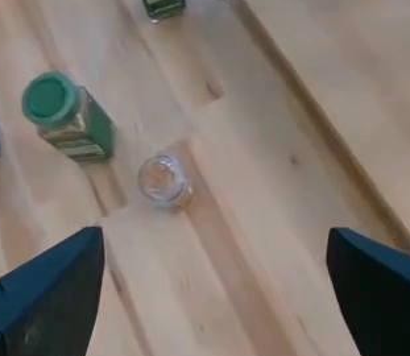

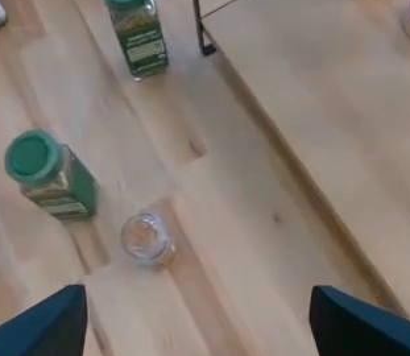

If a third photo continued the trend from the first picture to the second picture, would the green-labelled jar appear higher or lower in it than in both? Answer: lower
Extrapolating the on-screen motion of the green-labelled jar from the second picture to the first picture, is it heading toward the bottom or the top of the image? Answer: the top
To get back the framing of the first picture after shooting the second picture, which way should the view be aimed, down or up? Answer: down
